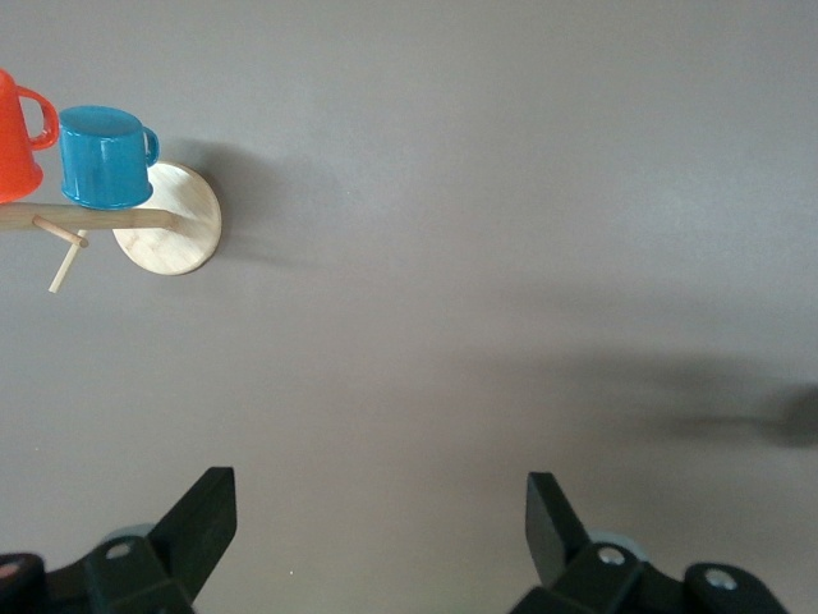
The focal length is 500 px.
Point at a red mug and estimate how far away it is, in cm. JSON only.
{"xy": [21, 173], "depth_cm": 32.6}
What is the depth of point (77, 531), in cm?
66.9
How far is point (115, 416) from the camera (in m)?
0.637
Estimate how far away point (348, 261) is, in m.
0.583
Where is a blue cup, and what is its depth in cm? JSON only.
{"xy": [109, 150], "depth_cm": 42.3}
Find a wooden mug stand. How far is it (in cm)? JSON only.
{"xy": [169, 236], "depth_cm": 57.7}
